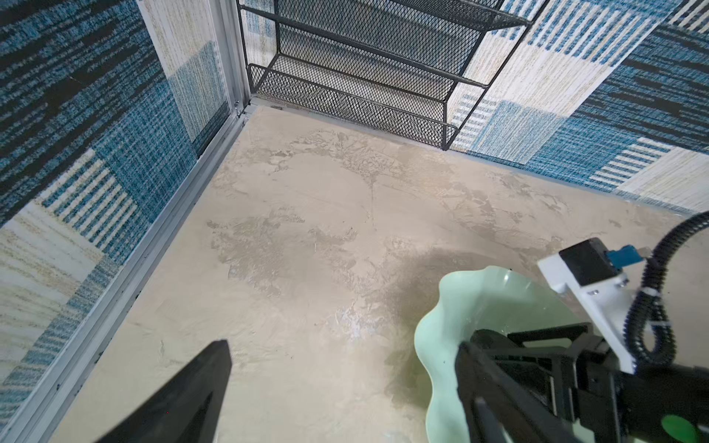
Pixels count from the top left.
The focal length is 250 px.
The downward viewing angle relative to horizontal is 55°.
